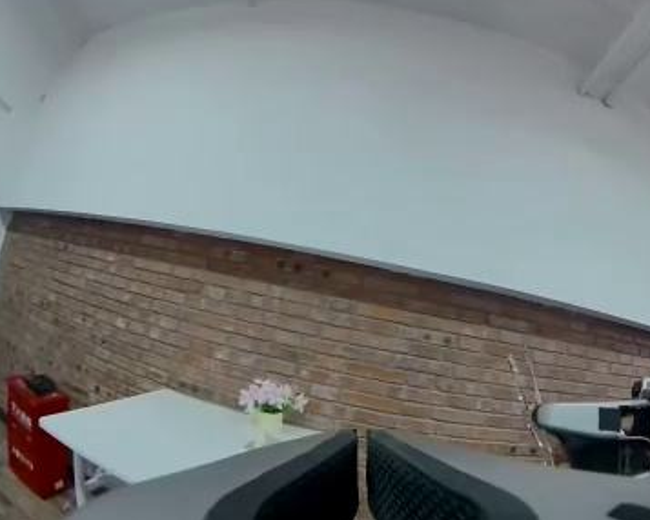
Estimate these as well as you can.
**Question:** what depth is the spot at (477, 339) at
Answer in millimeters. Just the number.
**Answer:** 965

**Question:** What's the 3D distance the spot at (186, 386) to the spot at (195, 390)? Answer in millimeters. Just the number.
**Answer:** 45

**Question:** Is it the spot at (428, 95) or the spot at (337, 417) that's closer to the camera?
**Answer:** spot at (337, 417)

